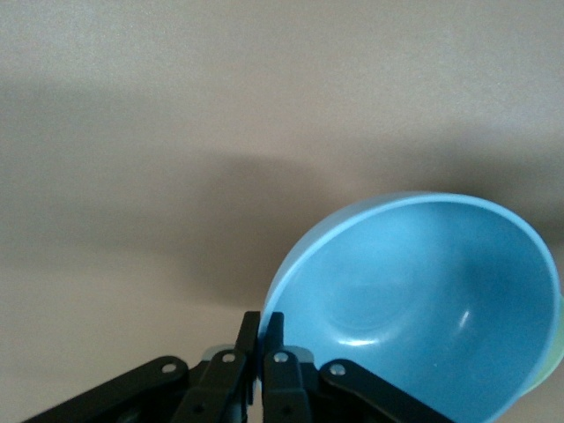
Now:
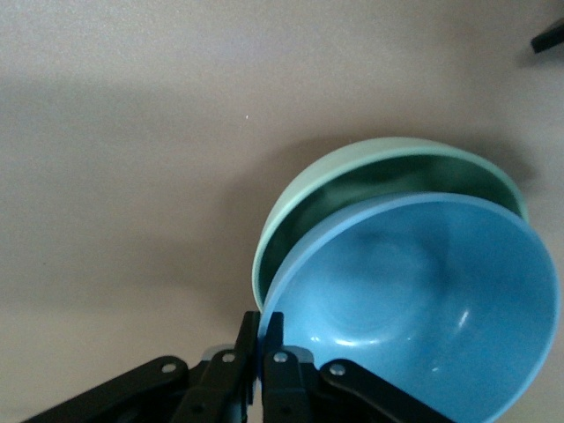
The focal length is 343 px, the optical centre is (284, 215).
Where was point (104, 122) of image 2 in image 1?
hidden
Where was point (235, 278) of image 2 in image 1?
hidden
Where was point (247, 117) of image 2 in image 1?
hidden
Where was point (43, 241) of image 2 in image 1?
hidden
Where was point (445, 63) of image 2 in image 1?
hidden
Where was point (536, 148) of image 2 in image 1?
out of view
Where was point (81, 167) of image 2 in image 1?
hidden
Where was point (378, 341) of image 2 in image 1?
moved
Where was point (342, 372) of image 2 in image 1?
on the gripper
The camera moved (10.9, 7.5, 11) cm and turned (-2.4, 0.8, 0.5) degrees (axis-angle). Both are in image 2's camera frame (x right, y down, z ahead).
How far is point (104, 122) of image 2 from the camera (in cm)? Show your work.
Same point in image 1: hidden, so can't triangulate
Depth by eye: about 19.0 cm
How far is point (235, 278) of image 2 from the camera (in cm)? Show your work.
Same point in image 1: hidden, so can't triangulate
Depth by eye: about 23.0 cm
